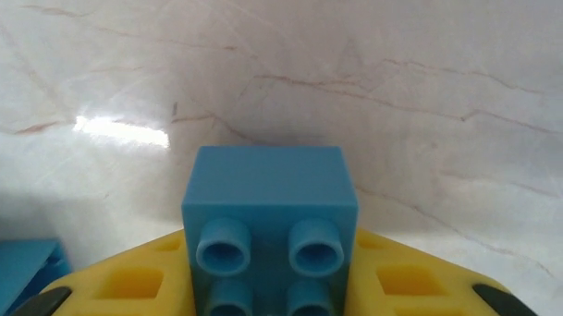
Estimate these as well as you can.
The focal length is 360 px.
alignment offset from the gripper axis to the small light blue lego at 270,183 (millimeters; count right and down as positive): [+0, -29]
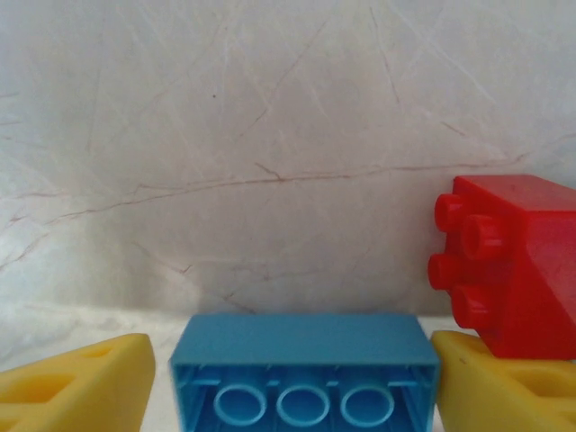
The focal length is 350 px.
alignment offset from the gripper axis to the red brick at 517,271 (millimeters; count right and down as positive): [+42, -35]
